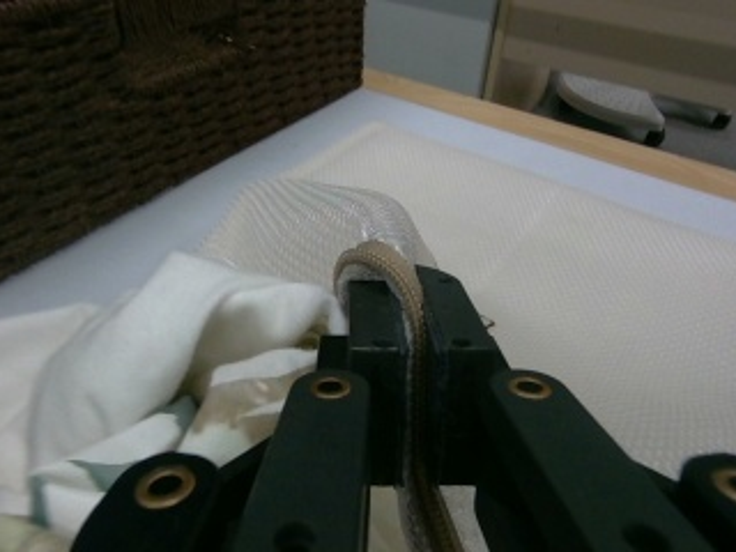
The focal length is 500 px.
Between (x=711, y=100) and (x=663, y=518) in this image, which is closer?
(x=663, y=518)

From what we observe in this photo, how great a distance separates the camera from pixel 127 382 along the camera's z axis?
0.146m

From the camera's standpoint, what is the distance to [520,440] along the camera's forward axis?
6.1cm

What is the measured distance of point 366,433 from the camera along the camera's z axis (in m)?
0.063

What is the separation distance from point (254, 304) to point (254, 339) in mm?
11

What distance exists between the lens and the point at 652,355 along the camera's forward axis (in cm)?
22.2

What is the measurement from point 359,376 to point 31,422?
0.470 feet

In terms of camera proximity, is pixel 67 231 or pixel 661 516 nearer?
pixel 661 516

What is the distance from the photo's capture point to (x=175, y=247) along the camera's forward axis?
27.5 cm

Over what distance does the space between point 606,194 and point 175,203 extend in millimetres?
272

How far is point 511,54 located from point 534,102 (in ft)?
1.448

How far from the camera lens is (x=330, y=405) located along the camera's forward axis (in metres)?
0.068

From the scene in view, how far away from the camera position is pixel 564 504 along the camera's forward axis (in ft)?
0.167

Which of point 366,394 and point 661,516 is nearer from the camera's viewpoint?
point 661,516

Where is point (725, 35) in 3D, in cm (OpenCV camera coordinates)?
(79.5, -53.5, 112.0)

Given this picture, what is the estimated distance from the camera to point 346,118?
1.307 feet

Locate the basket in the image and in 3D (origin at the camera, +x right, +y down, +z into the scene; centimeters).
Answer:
[44, 139], at (-15.9, -6.7, 24.1)

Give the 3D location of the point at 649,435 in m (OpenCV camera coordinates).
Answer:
(0.107, 0.061, 0.192)
